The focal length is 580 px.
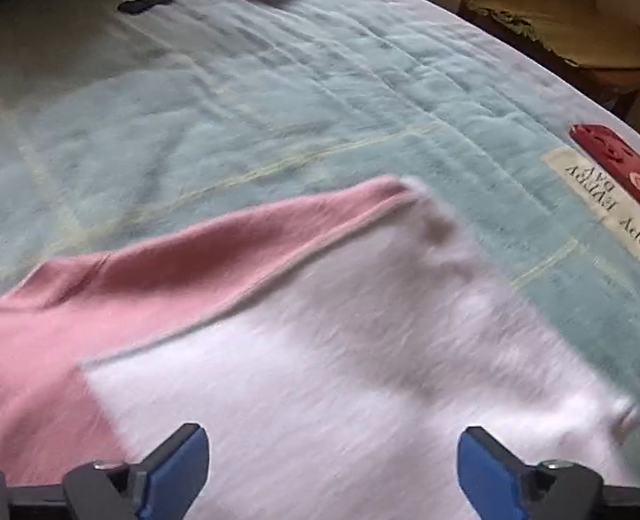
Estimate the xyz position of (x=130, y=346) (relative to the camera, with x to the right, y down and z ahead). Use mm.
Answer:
(-71, 32, 206)

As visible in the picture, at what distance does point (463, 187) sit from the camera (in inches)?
16.08

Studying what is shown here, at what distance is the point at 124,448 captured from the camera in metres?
0.174

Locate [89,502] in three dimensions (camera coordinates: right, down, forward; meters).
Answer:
(-0.038, 0.039, 0.082)

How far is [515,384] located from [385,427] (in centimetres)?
6.6

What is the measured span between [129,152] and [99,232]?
7.6cm

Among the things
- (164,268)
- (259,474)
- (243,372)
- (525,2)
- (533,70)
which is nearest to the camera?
(259,474)

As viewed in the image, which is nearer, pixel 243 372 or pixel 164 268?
pixel 243 372

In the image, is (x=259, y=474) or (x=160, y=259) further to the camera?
(x=160, y=259)

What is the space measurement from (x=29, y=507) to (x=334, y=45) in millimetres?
527

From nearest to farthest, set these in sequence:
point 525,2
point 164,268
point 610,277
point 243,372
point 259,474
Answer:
point 259,474 → point 243,372 → point 164,268 → point 610,277 → point 525,2

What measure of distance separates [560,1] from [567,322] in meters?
1.273

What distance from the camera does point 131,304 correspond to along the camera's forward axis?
0.765 ft

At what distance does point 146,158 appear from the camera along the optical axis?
0.350 meters

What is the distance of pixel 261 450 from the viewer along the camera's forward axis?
185 mm

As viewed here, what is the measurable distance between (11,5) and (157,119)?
0.939 ft

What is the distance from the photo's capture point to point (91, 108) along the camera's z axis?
37.9 cm

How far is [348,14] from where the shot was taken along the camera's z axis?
616 millimetres

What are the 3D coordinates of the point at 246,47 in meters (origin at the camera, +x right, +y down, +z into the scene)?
(-0.067, -0.193, 0.494)

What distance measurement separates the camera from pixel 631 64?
1116 millimetres

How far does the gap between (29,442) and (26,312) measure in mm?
75

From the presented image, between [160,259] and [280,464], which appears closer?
[280,464]

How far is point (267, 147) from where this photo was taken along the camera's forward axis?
38.1 centimetres
